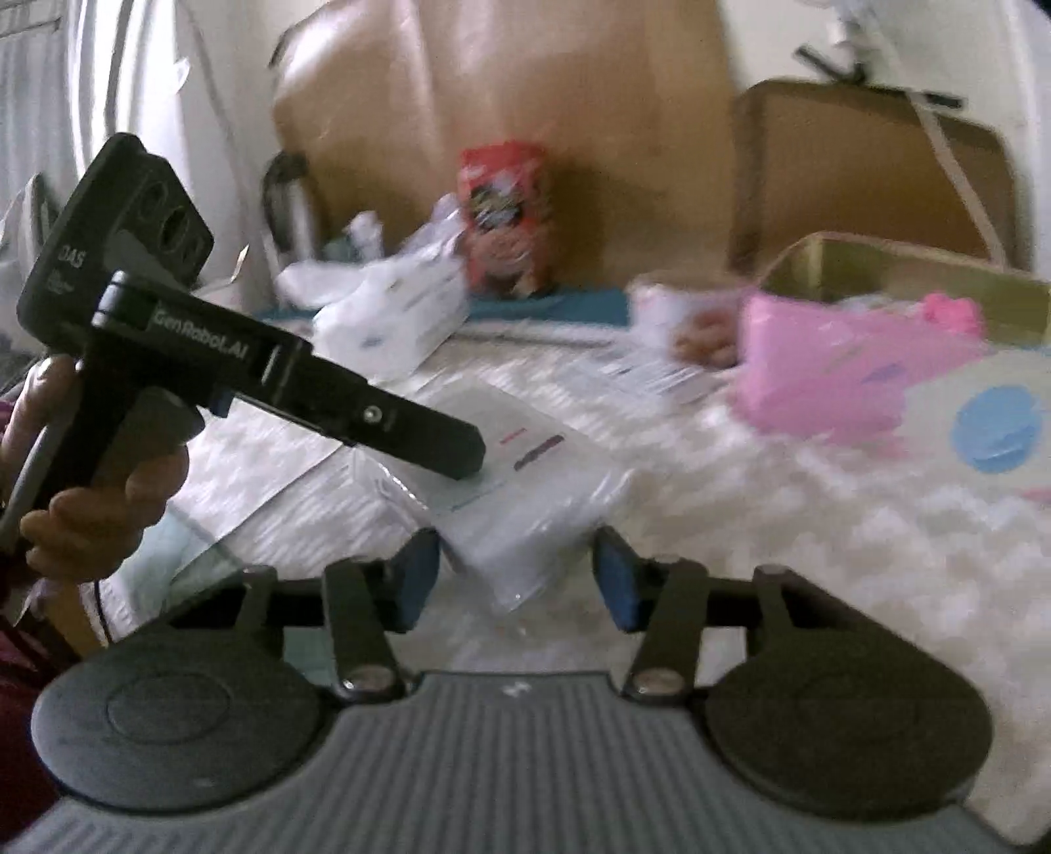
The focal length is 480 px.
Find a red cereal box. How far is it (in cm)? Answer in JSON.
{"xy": [501, 179], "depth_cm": 48.5}
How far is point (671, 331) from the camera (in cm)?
28.8
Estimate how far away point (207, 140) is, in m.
0.641
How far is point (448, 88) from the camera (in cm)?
54.9
